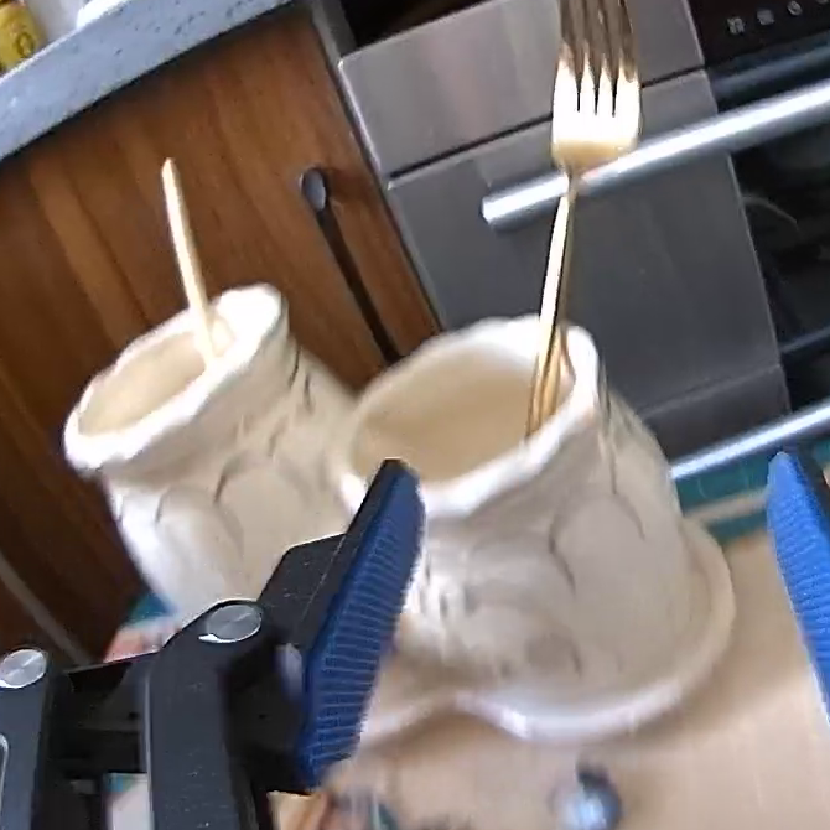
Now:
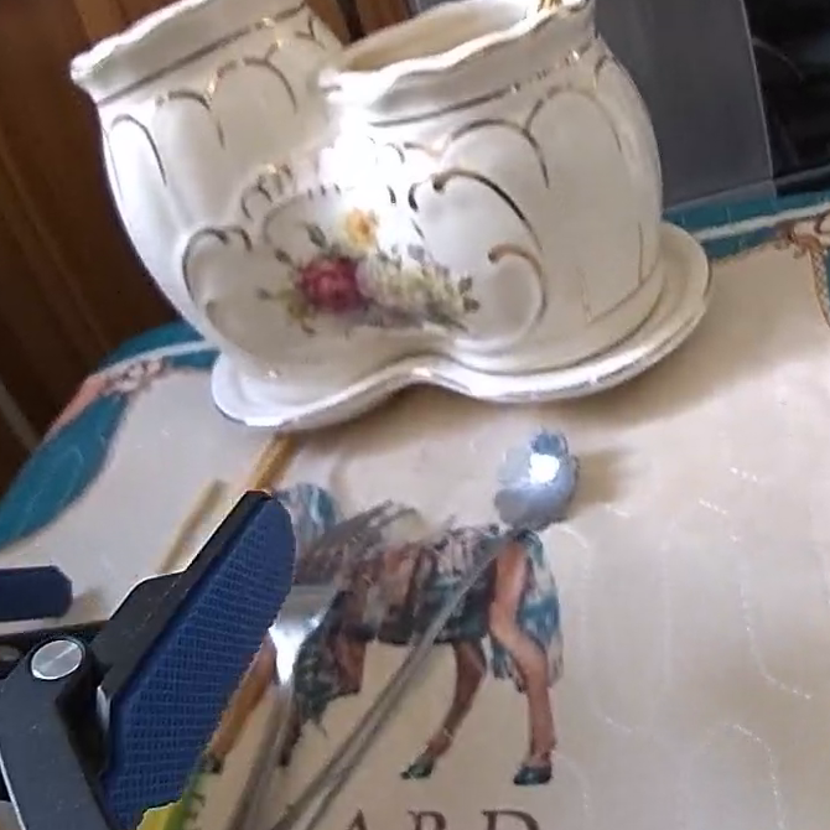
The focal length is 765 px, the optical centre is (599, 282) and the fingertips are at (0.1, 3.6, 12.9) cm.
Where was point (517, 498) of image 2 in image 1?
out of view
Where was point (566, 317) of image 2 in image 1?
[601, 673]
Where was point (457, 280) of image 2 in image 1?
[495, 661]
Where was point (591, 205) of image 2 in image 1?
[619, 592]
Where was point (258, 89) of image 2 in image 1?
[267, 485]
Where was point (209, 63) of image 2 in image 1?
[213, 458]
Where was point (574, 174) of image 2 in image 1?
[601, 573]
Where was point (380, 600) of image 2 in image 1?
out of view
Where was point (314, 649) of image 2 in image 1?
out of view
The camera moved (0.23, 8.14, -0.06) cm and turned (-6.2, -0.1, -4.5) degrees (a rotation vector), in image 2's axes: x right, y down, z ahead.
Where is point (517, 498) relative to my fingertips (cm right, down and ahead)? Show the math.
In image 1: out of view, so can't triangulate
Depth by eye: about 20.0 cm
Right of the camera: about -2.2 cm
Down from the camera: about 5.8 cm
From the fingertips = (right, down, depth) - fingertips = (-2.2, 5.8, 20.0) - (0.1, 3.6, 12.9) = (-2.3, 2.2, 7.1) cm
Between the fingers? no
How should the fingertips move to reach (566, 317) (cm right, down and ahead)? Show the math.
In image 1: (601, 673)
Lens distortion: too large to triangulate
Depth by eye: about 21.2 cm
Right of the camera = (x - centre x) * depth / focal length = (566 - 599) * 21.2 / 765 = -0.9 cm
Down from the camera = (y - centre y) * depth / focal length = (317 - 282) * 21.2 / 765 = 1.0 cm
From the fingertips = (right, down, depth) - fingertips = (-0.9, 1.0, 21.2) - (0.1, 3.6, 12.9) = (-1.0, -2.6, 8.3) cm
Between the fingers? no
